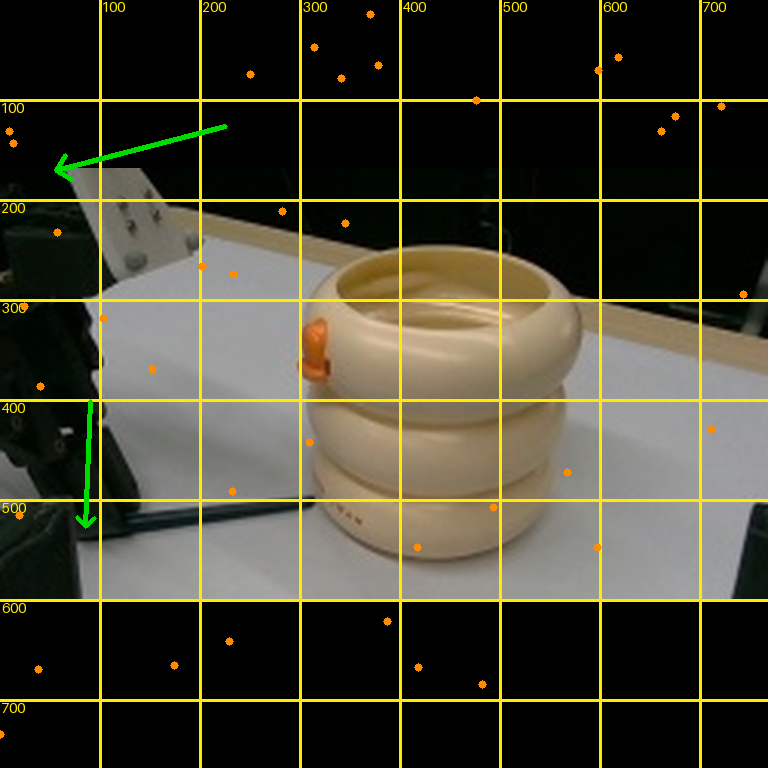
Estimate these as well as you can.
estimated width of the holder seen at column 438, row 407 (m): 0.10
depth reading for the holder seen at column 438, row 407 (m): 0.22
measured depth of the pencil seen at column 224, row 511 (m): 0.29
